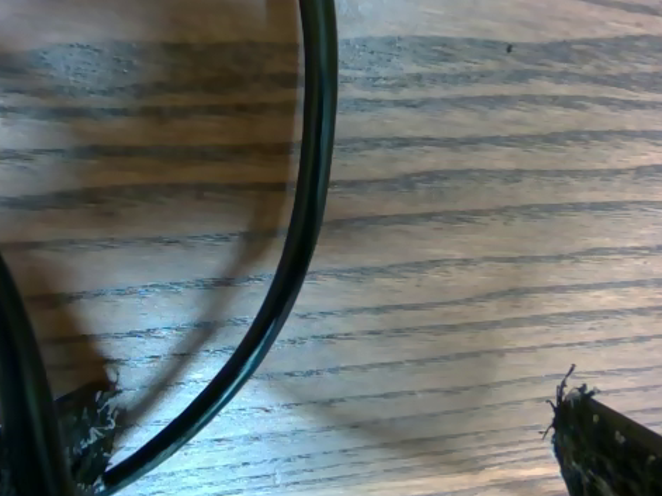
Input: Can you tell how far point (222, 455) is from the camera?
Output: about 11.1 centimeters
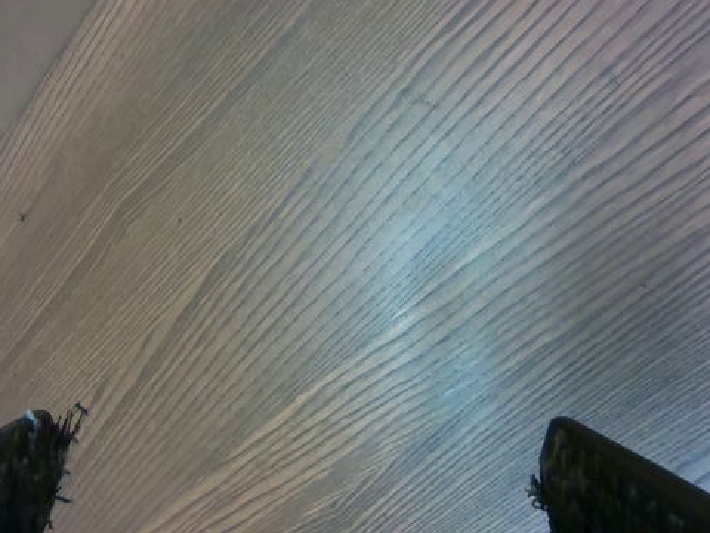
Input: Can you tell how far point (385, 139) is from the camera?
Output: about 32.6 centimeters
